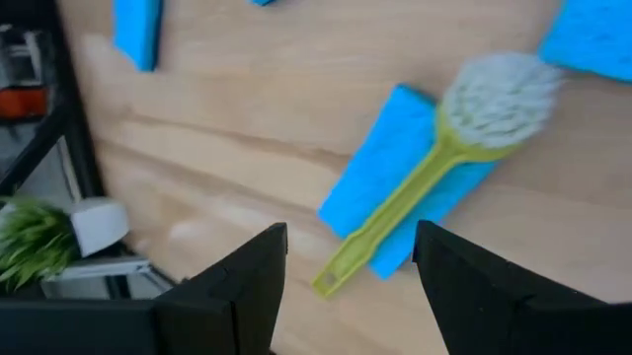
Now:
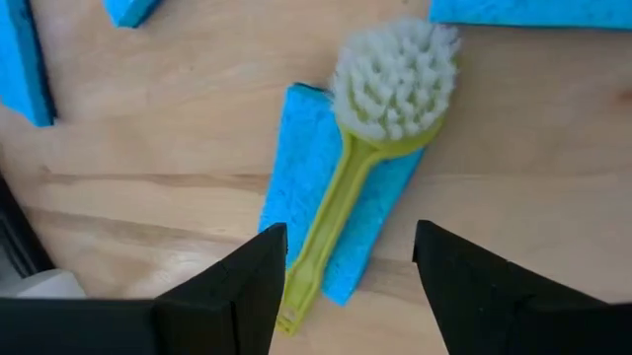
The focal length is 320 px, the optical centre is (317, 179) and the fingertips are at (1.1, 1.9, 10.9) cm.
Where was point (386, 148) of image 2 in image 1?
[473, 152]
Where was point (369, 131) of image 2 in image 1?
[464, 135]
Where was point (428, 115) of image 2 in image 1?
[517, 134]
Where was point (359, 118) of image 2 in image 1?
[459, 123]
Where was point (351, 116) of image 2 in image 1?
[452, 120]
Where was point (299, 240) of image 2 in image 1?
[363, 215]
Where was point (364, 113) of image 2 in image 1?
[464, 120]
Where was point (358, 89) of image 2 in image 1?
[468, 100]
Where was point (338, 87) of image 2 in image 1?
[448, 94]
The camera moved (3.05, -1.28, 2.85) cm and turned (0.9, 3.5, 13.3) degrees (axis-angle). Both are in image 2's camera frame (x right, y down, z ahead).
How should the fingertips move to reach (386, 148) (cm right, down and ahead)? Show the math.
Match in image 1: (473, 152)
Lens distortion: small
Corrected for the turn = (473, 152) rotated by (-0.9, -3.5, -13.3) degrees = (440, 126)
Disparity in x = 440 - 386 = 54 px
Pixels from centre = 440 - 317 = 123 px
Depth = (focal length * move right - pixels from centre * move ahead) / disparity = (320 * 3.05 - 123 * 2.85) / 54 = (976 - 350.55) / 54 = 625.45 / 54 = 11.6 cm
Right of the camera = (x - centre x) * depth / focal length = (386 - 317) * 11.6 / 320 = 2.5 cm
Down from the camera = (y - centre y) * depth / focal length = (148 - 179) * 11.6 / 320 = -1.1 cm
Offset = (right, down, depth) - fingertips = (2.5, -1.1, 11.6) - (1.1, 1.9, 10.9) = (1.4, -3.0, 0.7) cm
Between the fingers? no
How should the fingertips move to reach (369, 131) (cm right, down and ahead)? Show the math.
Match in image 1: (464, 135)
Lens distortion: small
Corrected for the turn = (464, 135) rotated by (-0.9, -3.5, -13.3) degrees = (428, 112)
Disparity in x = 428 - 369 = 59 px
Pixels from centre = 428 - 317 = 111 px
Depth = (focal length * move right - pixels from centre * move ahead) / disparity = (320 * 3.05 - 111 * 2.85) / 59 = (976 - 316.35) / 59 = 659.65 / 59 = 11.2 cm
Right of the camera = (x - centre x) * depth / focal length = (369 - 317) * 11.2 / 320 = 1.8 cm
Down from the camera = (y - centre y) * depth / focal length = (131 - 179) * 11.2 / 320 = -1.7 cm
Offset = (right, down, depth) - fingertips = (1.8, -1.7, 11.2) - (1.1, 1.9, 10.9) = (0.7, -3.6, 0.3) cm
Between the fingers? no
